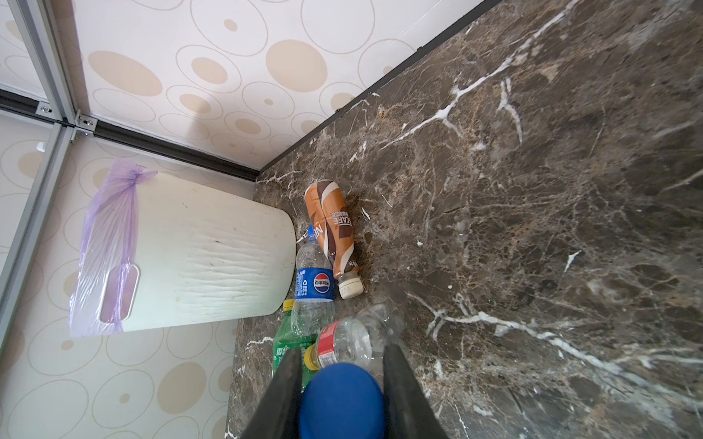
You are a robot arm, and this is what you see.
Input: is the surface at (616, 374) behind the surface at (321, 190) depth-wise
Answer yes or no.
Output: No.
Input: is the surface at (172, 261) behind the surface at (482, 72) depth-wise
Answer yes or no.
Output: Yes.
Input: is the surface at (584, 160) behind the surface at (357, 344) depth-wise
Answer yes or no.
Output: No.
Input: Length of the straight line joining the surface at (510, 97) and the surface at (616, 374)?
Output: Around 22.5 cm.
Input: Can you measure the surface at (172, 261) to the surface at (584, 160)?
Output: Around 47.9 cm.
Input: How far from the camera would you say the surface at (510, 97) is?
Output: Around 25.8 cm.
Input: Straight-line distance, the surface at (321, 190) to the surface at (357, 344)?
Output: Around 20.0 cm.
